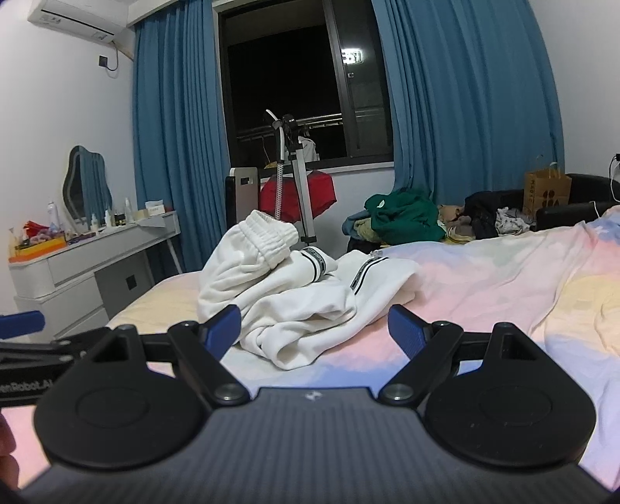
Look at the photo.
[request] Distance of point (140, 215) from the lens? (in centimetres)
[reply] Roughly 169.9 centimetres.
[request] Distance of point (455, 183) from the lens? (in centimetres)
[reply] Roughly 169.6 centimetres.
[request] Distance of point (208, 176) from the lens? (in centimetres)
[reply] Roughly 188.4 centimetres.
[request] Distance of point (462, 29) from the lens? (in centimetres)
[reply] Roughly 135.9 centimetres.
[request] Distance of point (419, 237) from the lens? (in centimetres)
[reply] Roughly 132.3 centimetres.
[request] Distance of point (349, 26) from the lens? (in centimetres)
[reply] Roughly 165.8 centimetres.
